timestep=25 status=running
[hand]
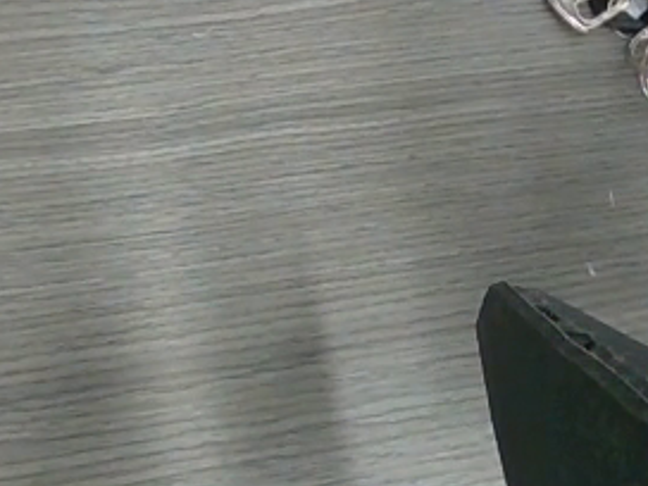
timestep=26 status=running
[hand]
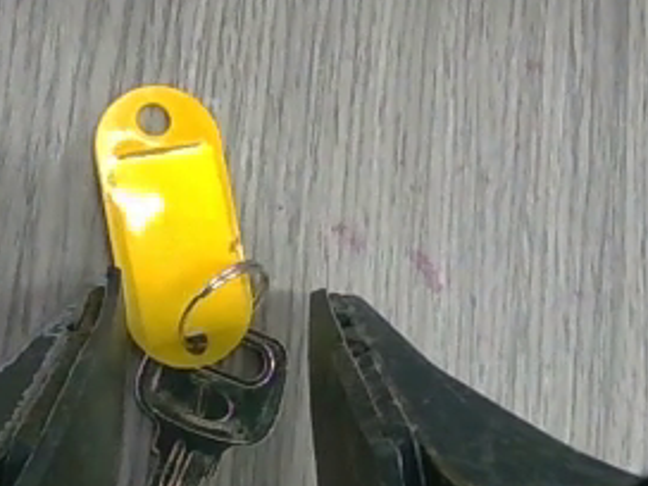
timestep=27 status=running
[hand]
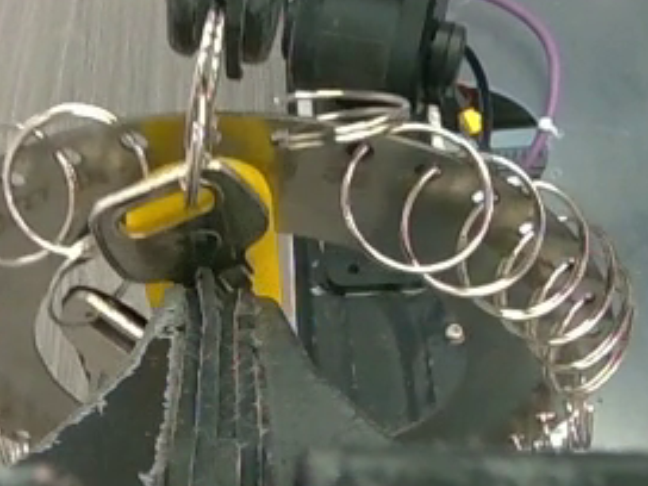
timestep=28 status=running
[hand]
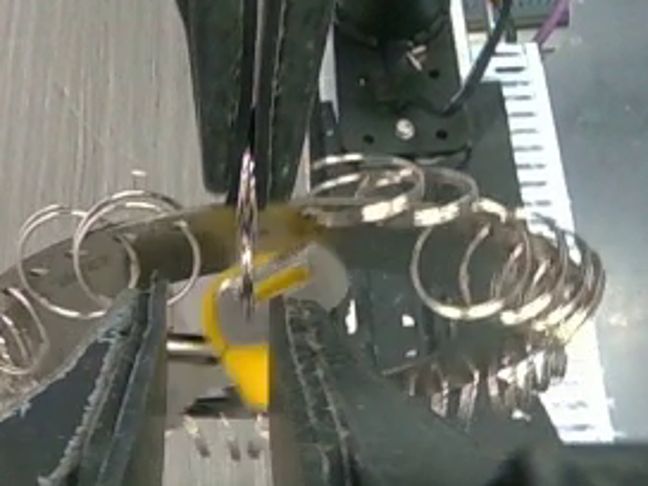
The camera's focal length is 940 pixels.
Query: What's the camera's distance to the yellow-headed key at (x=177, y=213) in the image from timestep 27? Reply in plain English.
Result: The yellow-headed key at (x=177, y=213) in the image from timestep 27 has a depth from the camera of 0.137 m.
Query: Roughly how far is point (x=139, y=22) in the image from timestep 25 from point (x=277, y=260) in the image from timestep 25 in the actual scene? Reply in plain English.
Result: The straight-line distance between point (x=139, y=22) in the image from timestep 25 and point (x=277, y=260) in the image from timestep 25 is 0.076 m.
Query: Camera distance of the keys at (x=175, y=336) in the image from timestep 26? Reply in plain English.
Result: The keys at (x=175, y=336) in the image from timestep 26 appears at a camera distance of 0.147 m.
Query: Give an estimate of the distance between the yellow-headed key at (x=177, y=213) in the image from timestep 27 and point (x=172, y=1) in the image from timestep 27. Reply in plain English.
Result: The vector from the yellow-headed key at (x=177, y=213) in the image from timestep 27 to point (x=172, y=1) in the image from timestep 27 has a length of 0.031 m.
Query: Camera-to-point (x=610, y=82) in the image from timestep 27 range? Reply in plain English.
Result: Point (x=610, y=82) in the image from timestep 27 appears at a camera distance of 0.603 m.
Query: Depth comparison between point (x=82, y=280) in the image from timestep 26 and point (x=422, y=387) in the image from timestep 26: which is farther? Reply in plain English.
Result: From the camera's viewpoint, the farther of point (x=82, y=280) in the image from timestep 26 and point (x=422, y=387) in the image from timestep 26 is point (x=82, y=280) in the image from timestep 26.
